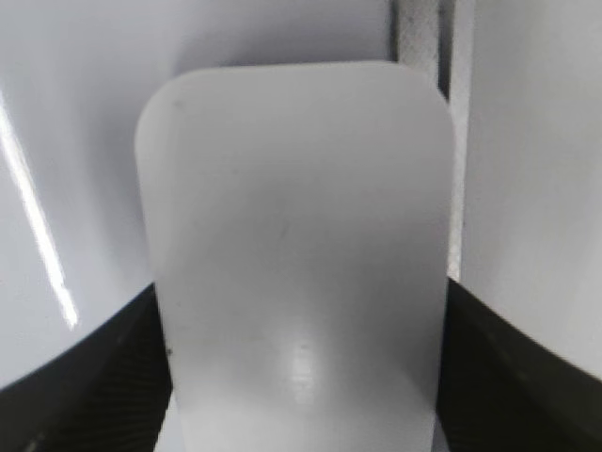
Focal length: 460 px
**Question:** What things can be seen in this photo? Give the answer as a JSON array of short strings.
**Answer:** ["pale grey rounded rectangular object", "two dark gripper fingers", "light grey surface"]

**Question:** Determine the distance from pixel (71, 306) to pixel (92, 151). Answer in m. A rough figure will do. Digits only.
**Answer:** 0.05

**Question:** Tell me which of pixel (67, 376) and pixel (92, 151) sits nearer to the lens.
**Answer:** pixel (67, 376)

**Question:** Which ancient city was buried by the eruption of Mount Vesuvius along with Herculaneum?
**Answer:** Pompeii

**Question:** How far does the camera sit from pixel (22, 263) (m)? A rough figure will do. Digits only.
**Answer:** 0.14

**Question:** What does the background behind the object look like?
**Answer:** A smooth, light grey surface

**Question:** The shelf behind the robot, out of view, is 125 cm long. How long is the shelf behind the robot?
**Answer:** The shelf behind the robot is 125 cm long.

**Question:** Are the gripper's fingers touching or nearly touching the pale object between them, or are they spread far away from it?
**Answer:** The fingers are right up against the pale object, on either side of it.

